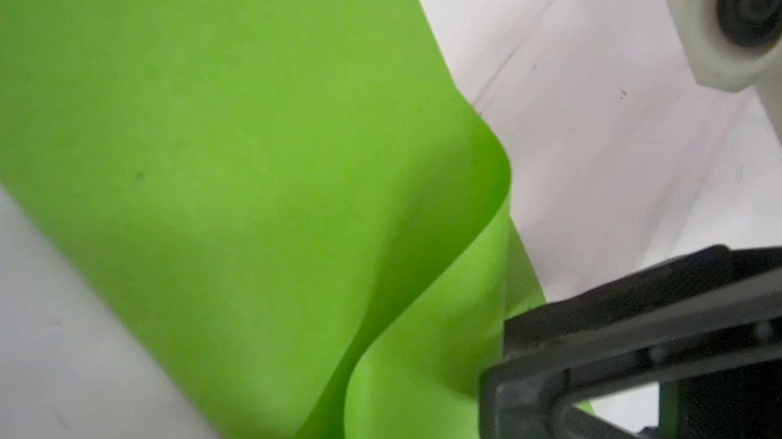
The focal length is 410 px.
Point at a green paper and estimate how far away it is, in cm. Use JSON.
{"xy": [183, 70], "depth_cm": 7.5}
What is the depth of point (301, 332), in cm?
9.2
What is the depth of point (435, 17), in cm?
10.5
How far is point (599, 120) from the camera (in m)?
0.151
